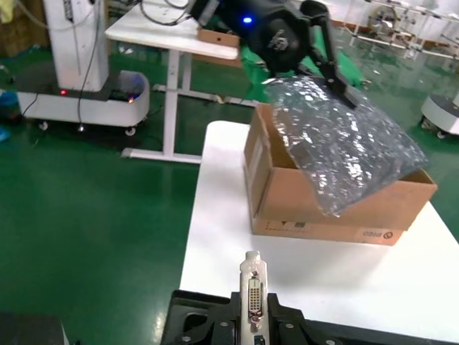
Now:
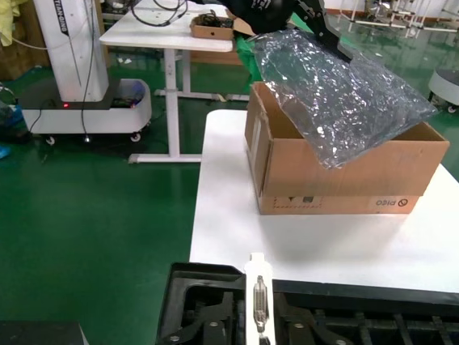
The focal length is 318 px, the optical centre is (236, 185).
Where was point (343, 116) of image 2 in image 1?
[345, 164]
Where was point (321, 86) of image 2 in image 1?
[326, 133]
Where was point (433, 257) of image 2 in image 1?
[411, 291]
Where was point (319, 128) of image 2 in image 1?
[322, 175]
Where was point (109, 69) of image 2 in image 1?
[110, 58]
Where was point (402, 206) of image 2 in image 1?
[386, 239]
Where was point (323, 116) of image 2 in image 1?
[326, 163]
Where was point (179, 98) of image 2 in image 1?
[178, 96]
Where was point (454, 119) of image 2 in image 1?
[442, 145]
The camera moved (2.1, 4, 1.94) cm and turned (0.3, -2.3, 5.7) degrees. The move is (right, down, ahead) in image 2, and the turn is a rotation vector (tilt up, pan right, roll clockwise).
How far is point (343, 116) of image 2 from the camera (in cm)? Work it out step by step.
In image 1: (345, 164)
Lens distortion: small
Without the rotation = (345, 164) rotated by (-0.3, 2.3, -5.7) degrees = (357, 154)
Disparity in y = 154 - 116 = 38 px
Pixels from centre = 154 - 185 = -31 px
Depth = (focal length * move down - pixels from centre * move ahead) / disparity = (318 * 4 - (-31) * 1.94) / 38 = (1272 - (-60.14)) / 38 = 1332.14 / 38 = 35.1 cm
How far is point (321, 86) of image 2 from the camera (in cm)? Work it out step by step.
In image 1: (326, 133)
Lens distortion: small
Without the rotation = (326, 133) rotated by (-0.3, 2.3, -5.7) degrees = (334, 125)
Disparity in y = 125 - 86 = 39 px
Pixels from centre = 125 - 185 = -60 px
Depth = (focal length * move down - pixels from centre * move ahead) / disparity = (318 * 4 - (-60) * 1.94) / 39 = (1272 - (-116.4)) / 39 = 1388.4 / 39 = 35.6 cm
